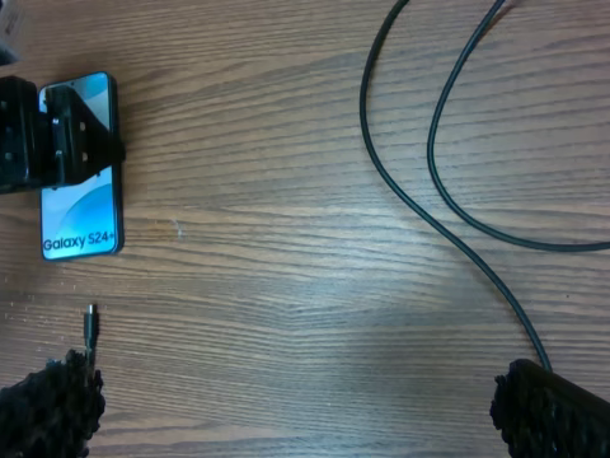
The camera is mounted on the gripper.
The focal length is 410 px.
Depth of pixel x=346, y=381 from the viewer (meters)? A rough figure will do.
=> 0.29 m
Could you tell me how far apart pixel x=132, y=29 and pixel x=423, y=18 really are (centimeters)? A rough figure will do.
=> 25 cm
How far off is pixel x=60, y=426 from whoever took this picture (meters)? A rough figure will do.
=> 0.08 m
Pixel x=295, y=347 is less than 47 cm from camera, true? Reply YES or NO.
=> YES
